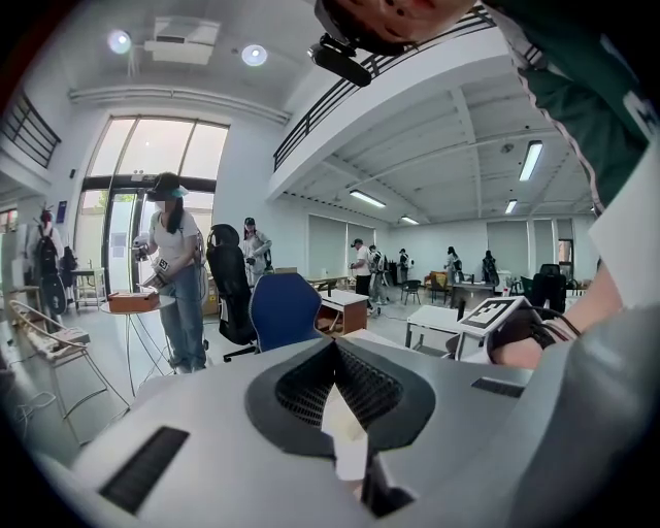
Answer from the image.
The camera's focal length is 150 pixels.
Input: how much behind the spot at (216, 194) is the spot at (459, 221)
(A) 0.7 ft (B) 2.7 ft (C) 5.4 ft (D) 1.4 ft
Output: C
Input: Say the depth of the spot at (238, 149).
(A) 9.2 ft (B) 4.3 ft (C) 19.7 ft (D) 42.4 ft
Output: A
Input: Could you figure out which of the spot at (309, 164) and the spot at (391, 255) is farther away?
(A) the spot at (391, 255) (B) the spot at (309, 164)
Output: A
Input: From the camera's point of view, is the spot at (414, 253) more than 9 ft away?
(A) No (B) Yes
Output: B
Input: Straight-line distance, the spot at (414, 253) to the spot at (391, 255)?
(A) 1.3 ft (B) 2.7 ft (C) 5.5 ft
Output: B
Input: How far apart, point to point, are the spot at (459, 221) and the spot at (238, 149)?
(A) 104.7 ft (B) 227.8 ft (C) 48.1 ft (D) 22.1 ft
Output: D
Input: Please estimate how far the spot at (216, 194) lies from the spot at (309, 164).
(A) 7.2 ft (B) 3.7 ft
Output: A
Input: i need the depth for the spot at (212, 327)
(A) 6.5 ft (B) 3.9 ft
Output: A
